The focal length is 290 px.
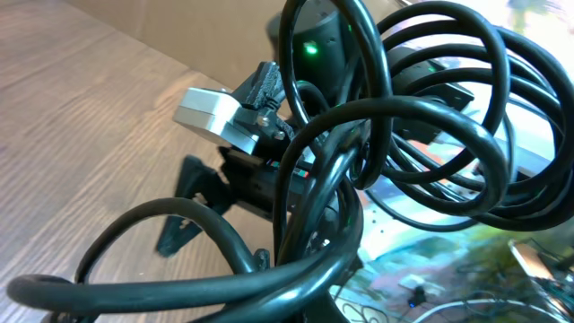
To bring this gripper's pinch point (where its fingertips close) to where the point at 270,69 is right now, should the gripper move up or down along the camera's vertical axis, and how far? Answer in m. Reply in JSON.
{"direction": "up", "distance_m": 0.086}

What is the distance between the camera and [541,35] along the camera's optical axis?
2.449 feet

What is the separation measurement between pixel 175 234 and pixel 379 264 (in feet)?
4.516

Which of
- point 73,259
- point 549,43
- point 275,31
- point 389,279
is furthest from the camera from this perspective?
point 389,279

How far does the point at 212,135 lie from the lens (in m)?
0.163

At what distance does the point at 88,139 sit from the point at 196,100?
460 mm

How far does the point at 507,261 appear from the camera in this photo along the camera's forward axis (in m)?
1.182

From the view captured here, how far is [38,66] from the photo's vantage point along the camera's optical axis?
56.9cm

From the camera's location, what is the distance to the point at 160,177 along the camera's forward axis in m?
0.536

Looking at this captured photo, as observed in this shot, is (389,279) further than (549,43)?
Yes

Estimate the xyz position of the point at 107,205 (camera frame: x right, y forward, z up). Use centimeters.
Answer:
(-28.0, 44.8, -6.8)

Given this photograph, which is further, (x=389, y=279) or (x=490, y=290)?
(x=389, y=279)

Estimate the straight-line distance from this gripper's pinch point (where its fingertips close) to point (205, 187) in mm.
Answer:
154

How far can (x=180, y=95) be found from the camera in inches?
28.86

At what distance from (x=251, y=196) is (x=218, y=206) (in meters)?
0.035

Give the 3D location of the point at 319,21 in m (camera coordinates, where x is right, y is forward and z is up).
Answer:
(0.021, 0.195, 0.095)

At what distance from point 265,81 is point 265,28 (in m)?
0.680

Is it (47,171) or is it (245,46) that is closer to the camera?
(47,171)

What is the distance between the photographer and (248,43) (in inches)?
31.35

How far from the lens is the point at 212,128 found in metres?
0.155

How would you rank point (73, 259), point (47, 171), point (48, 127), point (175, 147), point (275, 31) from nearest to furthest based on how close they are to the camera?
1. point (275, 31)
2. point (73, 259)
3. point (47, 171)
4. point (48, 127)
5. point (175, 147)

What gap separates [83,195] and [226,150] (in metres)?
0.343

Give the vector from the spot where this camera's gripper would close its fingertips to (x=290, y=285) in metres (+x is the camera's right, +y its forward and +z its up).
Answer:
(0.001, -0.029, 0.006)

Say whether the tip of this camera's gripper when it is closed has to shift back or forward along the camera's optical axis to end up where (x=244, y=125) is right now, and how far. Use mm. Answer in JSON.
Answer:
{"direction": "forward", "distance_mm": 66}

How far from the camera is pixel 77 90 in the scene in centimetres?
57.7

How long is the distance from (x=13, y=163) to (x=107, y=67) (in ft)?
1.085

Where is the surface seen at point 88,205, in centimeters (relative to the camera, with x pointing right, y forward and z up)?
(-30.0, 43.4, -6.6)
